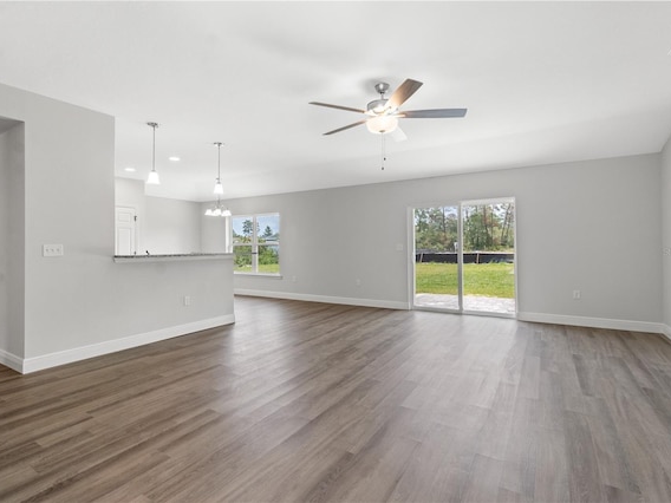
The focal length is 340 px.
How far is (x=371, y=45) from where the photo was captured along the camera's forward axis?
99.0 inches

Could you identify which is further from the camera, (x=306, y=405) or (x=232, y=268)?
(x=232, y=268)

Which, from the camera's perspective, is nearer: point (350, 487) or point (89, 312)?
point (350, 487)

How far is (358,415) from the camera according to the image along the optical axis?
2357 mm

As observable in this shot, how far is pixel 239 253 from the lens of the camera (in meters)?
8.81

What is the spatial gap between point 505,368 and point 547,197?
10.9 ft

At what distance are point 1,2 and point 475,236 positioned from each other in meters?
6.11

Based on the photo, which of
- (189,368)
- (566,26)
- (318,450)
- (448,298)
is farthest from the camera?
(448,298)

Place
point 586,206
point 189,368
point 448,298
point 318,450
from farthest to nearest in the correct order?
point 448,298 → point 586,206 → point 189,368 → point 318,450

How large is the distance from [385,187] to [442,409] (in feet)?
16.1

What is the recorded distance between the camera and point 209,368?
323 centimetres

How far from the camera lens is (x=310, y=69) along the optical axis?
9.29 feet

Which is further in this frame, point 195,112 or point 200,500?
point 195,112

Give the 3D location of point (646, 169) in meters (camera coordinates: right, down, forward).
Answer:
(4.28, -1.13, 4.79)

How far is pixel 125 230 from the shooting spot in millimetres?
7050

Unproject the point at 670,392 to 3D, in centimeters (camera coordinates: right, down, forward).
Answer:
(266, 112, 277)

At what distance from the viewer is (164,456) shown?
1846 millimetres

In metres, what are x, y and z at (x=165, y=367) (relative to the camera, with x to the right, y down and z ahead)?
(-1.65, 1.13, 3.25)

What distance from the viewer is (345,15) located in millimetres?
2195

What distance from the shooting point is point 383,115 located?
306cm

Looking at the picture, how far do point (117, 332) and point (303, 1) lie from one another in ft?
12.3

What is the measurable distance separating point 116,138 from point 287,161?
2.54 metres

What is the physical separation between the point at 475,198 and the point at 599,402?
3889 millimetres
